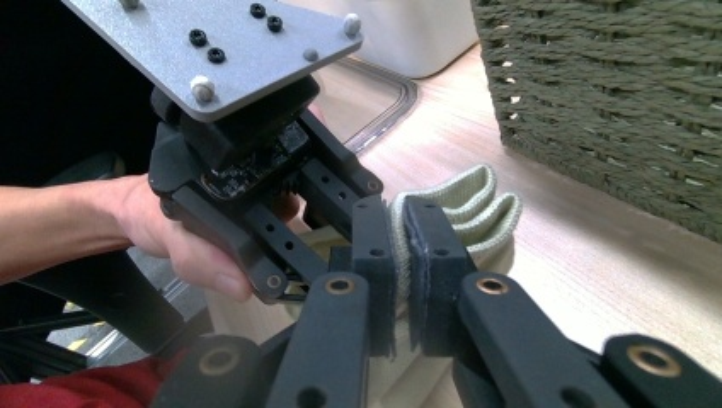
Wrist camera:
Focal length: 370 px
distance from camera to the spot at pixel (518,148) (metres)?
Answer: Approx. 0.202 m.
Report the point-to-point distance between the ribbed cuff at (477,204) and the spot at pixel (518,148). In metres, please.
Answer: Approx. 0.105 m.
Looking at this photo, what's the depth of the spot at pixel (240,28) (metres)?
Answer: Approx. 0.117 m.
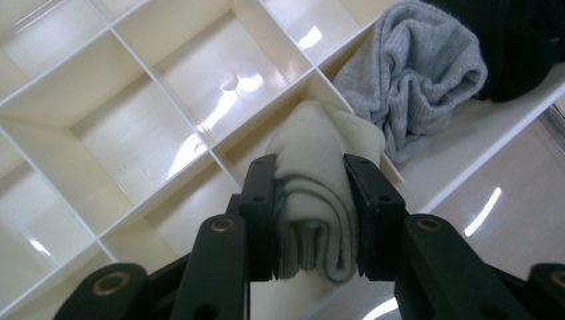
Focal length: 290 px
distance from camera to the grey sock at (413,74) (metres)?
Answer: Approx. 0.123 m.
Report the point-to-point distance between the grey sock at (413,74) and the spot at pixel (189,86). In metres, please.
Answer: Approx. 0.116 m.
Looking at this photo, what's the depth of the spot at pixel (172,226) (metres)?
Answer: Approx. 0.162 m.
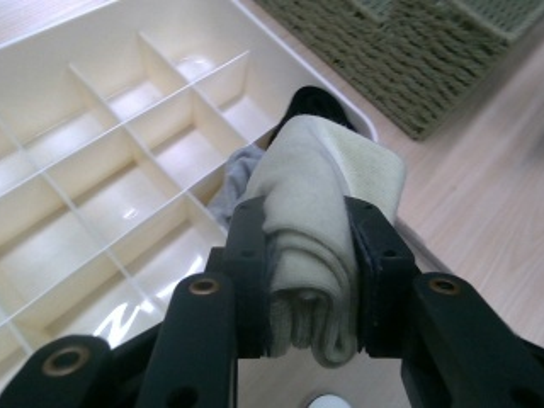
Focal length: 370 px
distance from camera to the cloth at (317,196) (metres)?
Answer: Approx. 0.097 m.
Report the point-to-point distance between the spot at pixel (274,279) and the cloth at (317,196). In metres, please.
Answer: Approx. 0.025 m.
Looking at this photo, what's the depth of the spot at pixel (398,82) (metres)?
Answer: Approx. 0.321 m.
